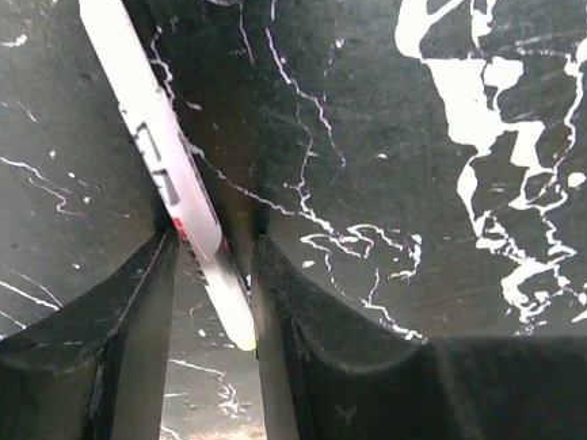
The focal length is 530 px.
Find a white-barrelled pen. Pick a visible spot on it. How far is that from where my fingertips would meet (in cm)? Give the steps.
Where the fingertips would meet: pixel (210, 237), depth ≈ 14.9 cm
White-barrelled pen: pixel (143, 104), depth ≈ 11.1 cm
Forward = object depth - fingertip depth = 11.1 - 14.9 = -3.8 cm
Right of the fingertips ≈ -1.4 cm
Down from the fingertips ≈ -3.2 cm
Distance = √(forward² + right² + down²) = √((-3.8)² + (-1.4)² + (-3.2)²) = 5.2 cm
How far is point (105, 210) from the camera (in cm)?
13.9
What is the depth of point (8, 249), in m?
0.151
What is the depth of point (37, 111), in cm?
11.7
